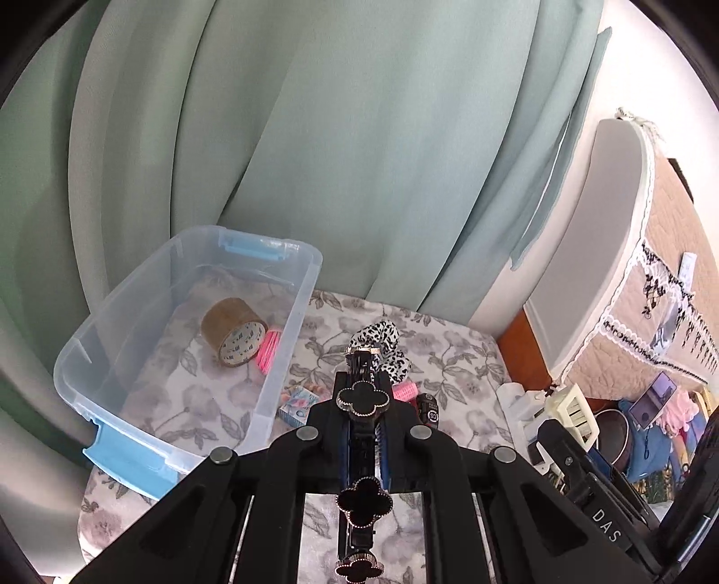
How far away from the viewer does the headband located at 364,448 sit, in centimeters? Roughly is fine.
9 cm.

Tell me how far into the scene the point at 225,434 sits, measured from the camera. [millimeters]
272 mm.

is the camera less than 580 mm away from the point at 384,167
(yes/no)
Yes.

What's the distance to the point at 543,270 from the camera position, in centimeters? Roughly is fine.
45 cm.

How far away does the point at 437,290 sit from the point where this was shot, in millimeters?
486 mm.

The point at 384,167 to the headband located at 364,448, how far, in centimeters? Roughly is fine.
35 cm.

